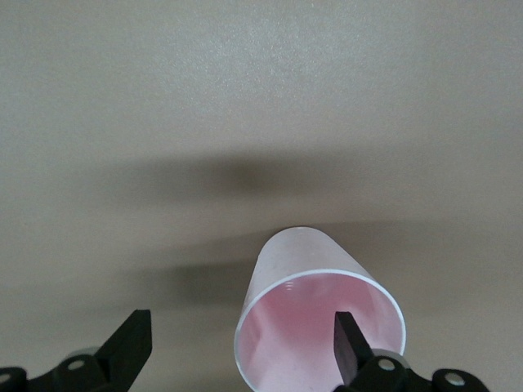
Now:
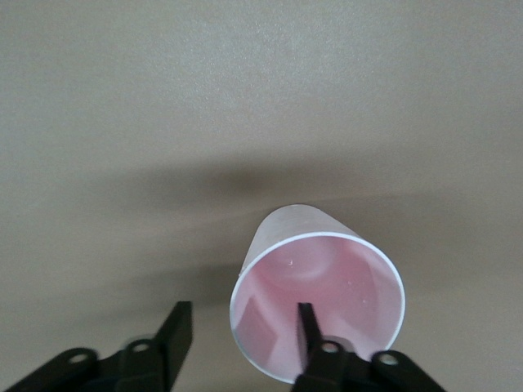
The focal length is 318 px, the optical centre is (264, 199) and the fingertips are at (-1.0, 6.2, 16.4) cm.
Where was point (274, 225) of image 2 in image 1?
[281, 253]
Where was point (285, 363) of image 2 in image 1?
[284, 390]
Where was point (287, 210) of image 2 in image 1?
[292, 234]
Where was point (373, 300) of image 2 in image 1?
[372, 330]
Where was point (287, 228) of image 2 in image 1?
[293, 259]
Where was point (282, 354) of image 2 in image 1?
[281, 380]
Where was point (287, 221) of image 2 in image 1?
[293, 250]
